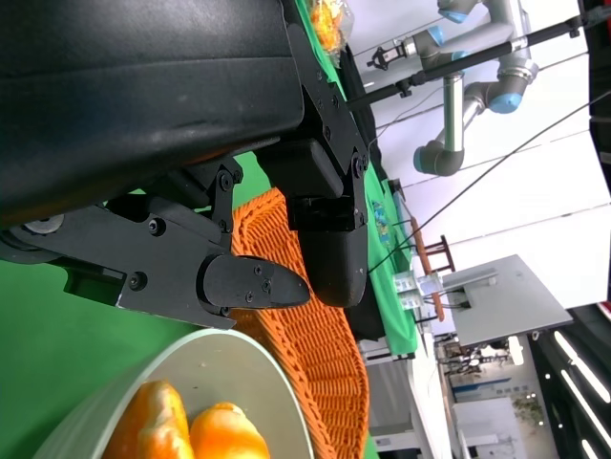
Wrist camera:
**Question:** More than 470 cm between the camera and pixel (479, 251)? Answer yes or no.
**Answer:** No

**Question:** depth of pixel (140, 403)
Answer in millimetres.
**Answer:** 142 mm

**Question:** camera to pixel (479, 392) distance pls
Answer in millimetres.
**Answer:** 5079 mm

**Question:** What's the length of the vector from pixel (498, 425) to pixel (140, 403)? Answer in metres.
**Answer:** 6.114 m

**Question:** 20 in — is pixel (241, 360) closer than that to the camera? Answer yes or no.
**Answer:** Yes

